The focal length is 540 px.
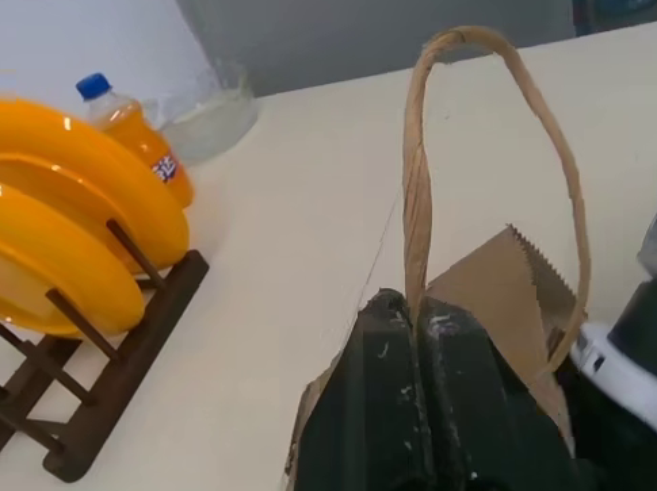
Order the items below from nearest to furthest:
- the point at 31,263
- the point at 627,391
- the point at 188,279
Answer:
1. the point at 627,391
2. the point at 31,263
3. the point at 188,279

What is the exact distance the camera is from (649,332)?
0.167m

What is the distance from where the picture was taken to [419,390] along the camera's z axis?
6.7cm

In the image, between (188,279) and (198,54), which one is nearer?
(188,279)

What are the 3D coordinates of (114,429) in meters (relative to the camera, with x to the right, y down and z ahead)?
(-0.155, 0.134, 0.391)

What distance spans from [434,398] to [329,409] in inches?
0.51

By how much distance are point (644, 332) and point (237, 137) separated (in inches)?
21.97

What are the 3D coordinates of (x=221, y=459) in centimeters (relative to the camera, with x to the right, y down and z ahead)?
(-6.7, 13.4, 33.3)

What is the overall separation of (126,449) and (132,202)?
17.3cm

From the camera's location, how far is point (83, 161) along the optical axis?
36.7 centimetres

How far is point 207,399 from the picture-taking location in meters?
0.377

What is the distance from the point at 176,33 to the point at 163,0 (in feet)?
0.143

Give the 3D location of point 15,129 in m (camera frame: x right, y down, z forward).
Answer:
(-0.200, -0.074, 0.355)

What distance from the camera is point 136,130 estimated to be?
1.690 ft

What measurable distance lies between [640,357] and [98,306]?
1.064ft

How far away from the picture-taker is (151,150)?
20.71 inches

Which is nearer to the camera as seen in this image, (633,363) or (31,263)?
(633,363)

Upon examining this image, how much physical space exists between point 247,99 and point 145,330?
0.357 m

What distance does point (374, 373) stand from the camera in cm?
6.9

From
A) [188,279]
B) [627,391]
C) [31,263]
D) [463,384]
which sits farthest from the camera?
[188,279]

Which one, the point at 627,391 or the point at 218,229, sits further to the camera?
the point at 218,229

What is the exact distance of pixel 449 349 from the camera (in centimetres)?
7.1

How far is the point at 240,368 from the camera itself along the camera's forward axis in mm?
387
